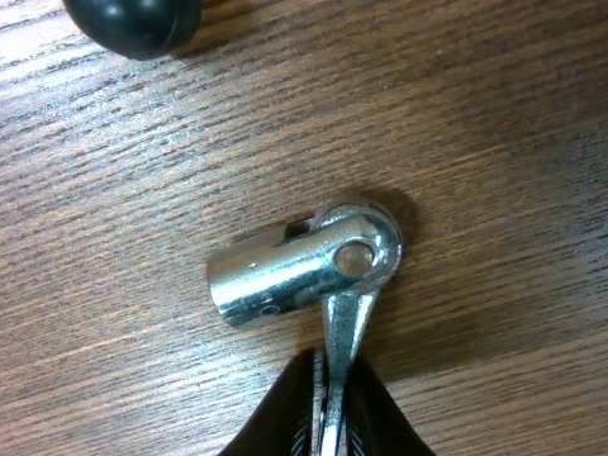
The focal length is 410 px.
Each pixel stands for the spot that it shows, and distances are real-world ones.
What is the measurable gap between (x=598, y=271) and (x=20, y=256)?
12.5 centimetres

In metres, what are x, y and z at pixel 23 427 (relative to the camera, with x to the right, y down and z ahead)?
(-0.071, 0.051, 0.108)

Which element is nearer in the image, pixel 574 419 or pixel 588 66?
pixel 588 66

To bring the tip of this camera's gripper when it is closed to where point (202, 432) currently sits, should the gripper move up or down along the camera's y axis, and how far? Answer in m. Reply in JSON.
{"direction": "down", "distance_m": 0.017}

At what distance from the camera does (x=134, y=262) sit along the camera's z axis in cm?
9.1

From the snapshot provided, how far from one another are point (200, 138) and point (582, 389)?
104 mm

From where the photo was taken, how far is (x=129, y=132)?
0.270ft

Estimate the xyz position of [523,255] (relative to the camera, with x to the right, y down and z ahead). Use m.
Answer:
(0.047, 0.006, 0.084)

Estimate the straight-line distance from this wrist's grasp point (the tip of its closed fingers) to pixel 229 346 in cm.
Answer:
2.4

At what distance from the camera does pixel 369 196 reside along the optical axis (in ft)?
0.270

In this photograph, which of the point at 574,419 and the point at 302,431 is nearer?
the point at 302,431

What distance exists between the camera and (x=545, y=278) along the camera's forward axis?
85mm

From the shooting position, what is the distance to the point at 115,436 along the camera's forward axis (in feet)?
0.351

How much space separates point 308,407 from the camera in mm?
79

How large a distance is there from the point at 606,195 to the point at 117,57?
0.099 meters

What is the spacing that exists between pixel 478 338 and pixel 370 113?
0.184ft

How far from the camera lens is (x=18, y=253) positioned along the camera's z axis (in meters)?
0.092

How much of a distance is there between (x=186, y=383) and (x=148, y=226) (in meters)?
0.040

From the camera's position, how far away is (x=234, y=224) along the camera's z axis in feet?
0.284

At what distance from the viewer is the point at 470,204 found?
82 millimetres

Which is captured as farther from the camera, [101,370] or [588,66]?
[101,370]

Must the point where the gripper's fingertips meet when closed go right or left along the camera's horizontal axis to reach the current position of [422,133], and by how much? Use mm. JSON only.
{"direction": "right", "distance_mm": 17}

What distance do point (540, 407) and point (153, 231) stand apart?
3.91 inches

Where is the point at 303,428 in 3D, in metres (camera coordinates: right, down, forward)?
(0.000, 0.037, 0.075)

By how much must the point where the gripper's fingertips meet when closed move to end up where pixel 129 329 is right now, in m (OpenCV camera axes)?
(-0.045, -0.011, 0.001)
